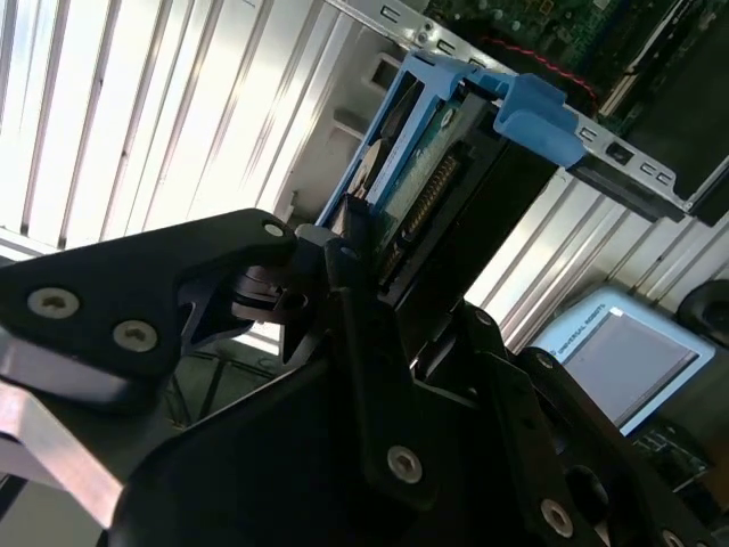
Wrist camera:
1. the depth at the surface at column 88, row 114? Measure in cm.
44.3
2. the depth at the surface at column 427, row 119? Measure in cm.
14.4
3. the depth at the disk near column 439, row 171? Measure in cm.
11.2
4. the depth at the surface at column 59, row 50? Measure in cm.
41.5
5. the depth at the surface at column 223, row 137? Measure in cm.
45.8
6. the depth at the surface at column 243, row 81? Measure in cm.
43.3
